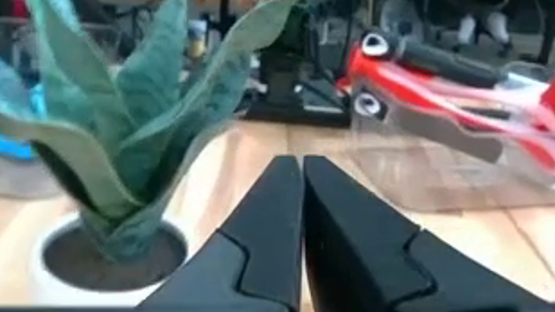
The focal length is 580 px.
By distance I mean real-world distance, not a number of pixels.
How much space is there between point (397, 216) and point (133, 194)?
0.753 feet

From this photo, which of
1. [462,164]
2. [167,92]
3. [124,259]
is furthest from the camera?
[462,164]

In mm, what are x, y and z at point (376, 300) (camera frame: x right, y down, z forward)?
(11, 16, 69)

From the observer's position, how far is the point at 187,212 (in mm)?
525

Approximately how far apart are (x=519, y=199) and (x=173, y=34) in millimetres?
435

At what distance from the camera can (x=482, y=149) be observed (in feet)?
1.914

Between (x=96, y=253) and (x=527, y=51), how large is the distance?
4.731m

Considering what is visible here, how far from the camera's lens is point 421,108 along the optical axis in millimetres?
577

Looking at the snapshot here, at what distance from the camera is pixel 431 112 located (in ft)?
1.879

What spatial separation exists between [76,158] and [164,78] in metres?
0.068

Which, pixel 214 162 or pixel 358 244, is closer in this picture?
pixel 358 244

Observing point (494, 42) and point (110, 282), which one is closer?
point (110, 282)

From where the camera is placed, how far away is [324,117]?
29.24 inches

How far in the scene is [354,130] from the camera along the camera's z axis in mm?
648

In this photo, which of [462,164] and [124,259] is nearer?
[124,259]

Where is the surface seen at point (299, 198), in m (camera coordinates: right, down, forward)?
(0.003, 0.006, 0.087)

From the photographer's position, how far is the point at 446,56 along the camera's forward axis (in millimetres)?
633

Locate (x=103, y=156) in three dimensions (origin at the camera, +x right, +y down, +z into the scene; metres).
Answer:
(-0.072, 0.000, 0.242)

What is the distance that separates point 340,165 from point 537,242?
208 mm

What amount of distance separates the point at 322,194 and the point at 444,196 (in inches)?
20.53

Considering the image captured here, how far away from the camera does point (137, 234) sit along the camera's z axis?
1.046 feet

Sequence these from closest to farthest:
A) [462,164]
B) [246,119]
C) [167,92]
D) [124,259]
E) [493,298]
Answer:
[493,298] → [167,92] → [124,259] → [462,164] → [246,119]

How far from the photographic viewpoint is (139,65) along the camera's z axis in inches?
11.40
